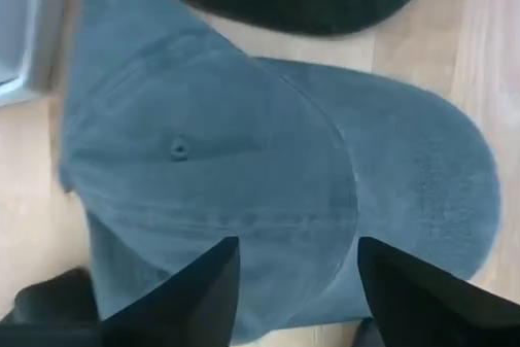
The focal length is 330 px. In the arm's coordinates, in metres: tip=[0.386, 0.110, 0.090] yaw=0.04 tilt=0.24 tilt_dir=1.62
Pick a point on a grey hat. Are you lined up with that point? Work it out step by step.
Grey hat: at (297, 155)
Where the gripper would land: (290, 229)
Gap right in the image ≈ 0.002 m
Gap up in the image ≈ 0.029 m
Image right, in the arm's axes = (cos(yaw), sin(yaw)) = (cos(0.04), sin(0.04)) = (0.999, 0.040)
Image up, in the arm's axes = (-sin(yaw), cos(yaw)) = (-0.040, 0.999)
Move = gap right × image right + gap up × image up = 0.002 × (0.999, 0.040) + 0.029 × (-0.040, 0.999) = (0.001, 0.029) m
Target = tip + move = (0.386, 0.110) + (0.001, 0.029) = (0.387, 0.139) m
Length of the move = √(0.001² + 0.029²) = 0.029 m
Lined up (within 0.02 m)? 0.029 ≥ 0.02, so no
